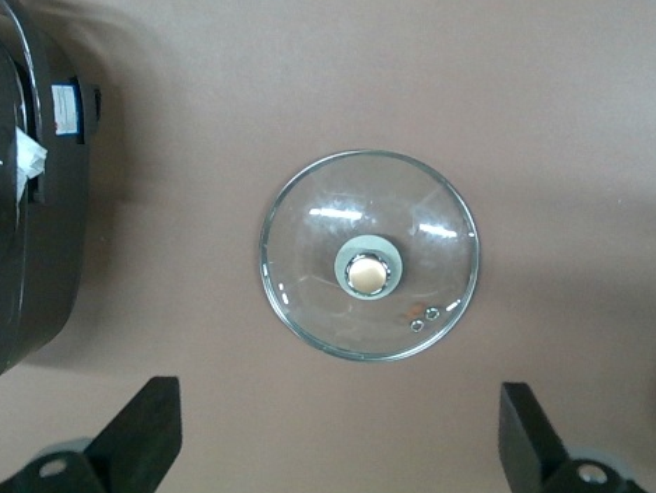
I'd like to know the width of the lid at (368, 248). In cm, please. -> I'd say 23.9 centimetres.
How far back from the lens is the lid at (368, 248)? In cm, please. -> Depth: 56.0 centimetres.
